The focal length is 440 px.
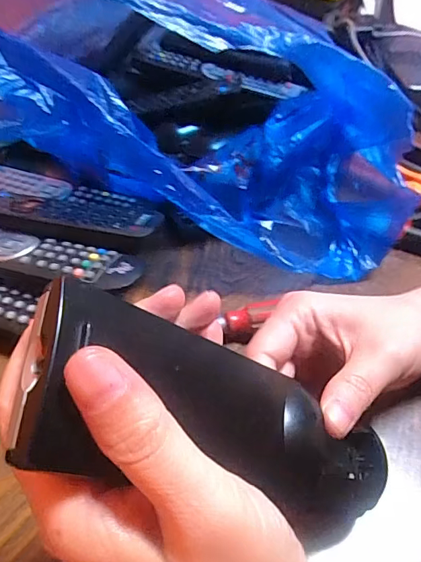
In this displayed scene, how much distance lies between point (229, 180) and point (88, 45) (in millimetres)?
262

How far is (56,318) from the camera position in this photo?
0.110 m

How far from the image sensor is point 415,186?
1.427 feet

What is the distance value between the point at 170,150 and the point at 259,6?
0.539ft

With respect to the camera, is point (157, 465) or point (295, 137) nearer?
point (157, 465)

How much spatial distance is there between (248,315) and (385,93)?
7.64 inches

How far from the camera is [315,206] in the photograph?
40.1 cm

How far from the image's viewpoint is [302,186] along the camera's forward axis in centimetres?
41.4

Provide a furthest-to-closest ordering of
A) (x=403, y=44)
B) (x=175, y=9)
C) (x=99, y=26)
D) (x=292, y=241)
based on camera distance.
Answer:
(x=403, y=44)
(x=99, y=26)
(x=292, y=241)
(x=175, y=9)

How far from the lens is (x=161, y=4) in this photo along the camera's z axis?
312mm

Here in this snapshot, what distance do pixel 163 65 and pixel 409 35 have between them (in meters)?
0.330

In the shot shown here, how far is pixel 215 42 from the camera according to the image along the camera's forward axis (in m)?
0.321

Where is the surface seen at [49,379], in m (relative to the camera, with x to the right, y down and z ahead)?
(-0.040, 0.024, 0.104)

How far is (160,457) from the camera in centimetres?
10.0

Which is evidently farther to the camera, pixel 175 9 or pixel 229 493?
pixel 175 9

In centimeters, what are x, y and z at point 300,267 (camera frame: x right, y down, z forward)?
(6.9, -0.9, 36.0)

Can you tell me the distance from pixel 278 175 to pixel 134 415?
0.345m

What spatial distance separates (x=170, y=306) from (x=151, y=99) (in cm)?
39.5

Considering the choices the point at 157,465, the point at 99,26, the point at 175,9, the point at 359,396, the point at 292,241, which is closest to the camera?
the point at 157,465

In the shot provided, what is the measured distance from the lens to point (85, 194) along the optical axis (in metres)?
0.396

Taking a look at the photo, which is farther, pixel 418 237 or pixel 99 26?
pixel 99 26

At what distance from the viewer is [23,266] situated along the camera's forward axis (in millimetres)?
296

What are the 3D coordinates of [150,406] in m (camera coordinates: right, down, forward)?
(-0.015, 0.030, 0.103)
